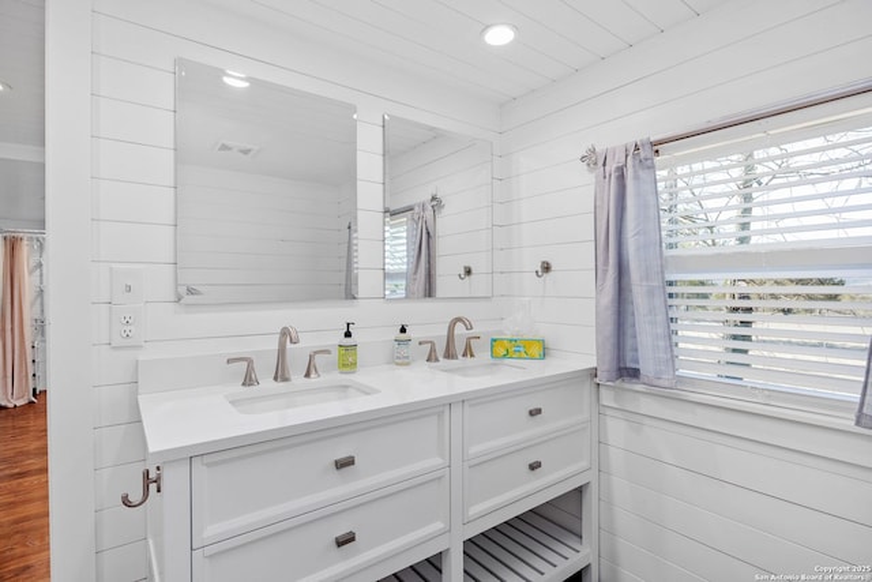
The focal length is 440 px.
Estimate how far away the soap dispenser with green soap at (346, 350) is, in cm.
169.8
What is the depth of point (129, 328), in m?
1.371
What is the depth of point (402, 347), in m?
1.862
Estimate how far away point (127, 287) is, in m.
1.374
